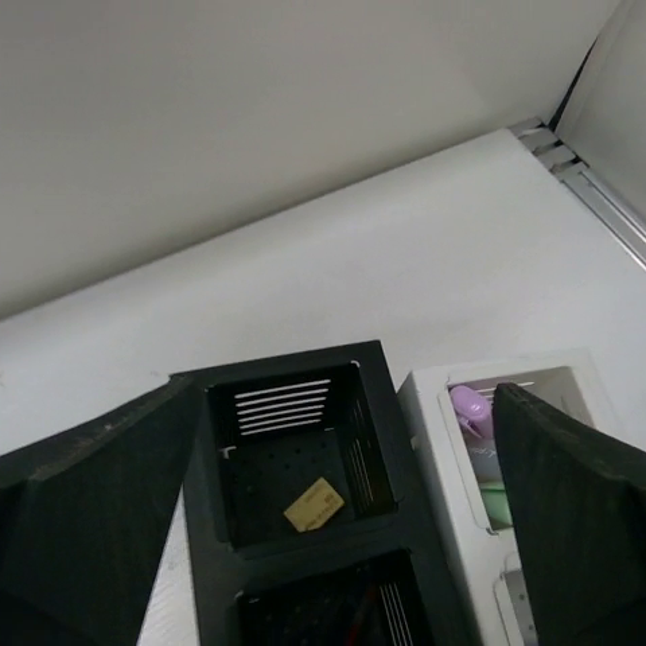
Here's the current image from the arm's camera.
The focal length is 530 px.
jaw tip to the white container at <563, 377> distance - 0.18 m.
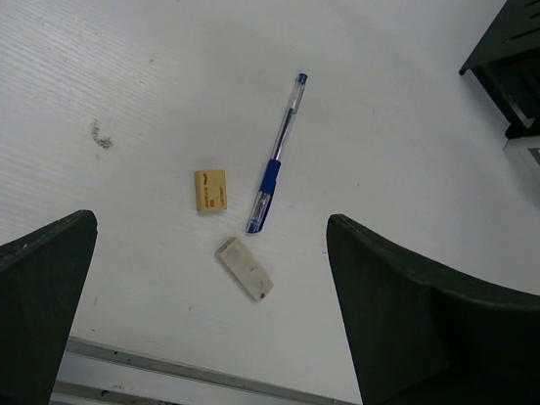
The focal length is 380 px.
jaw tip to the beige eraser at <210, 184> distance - 0.15 m.
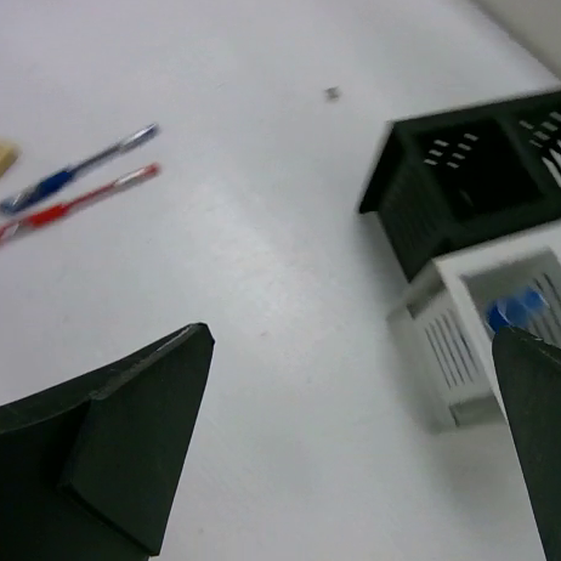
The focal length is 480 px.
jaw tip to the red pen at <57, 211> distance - 0.35 m.
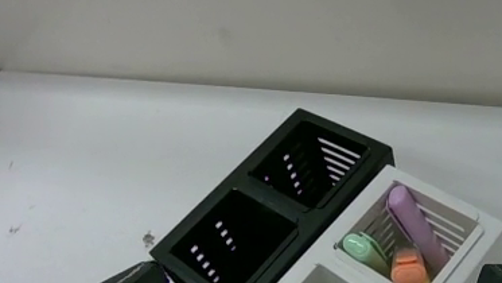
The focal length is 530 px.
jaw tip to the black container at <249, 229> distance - 0.33 m.
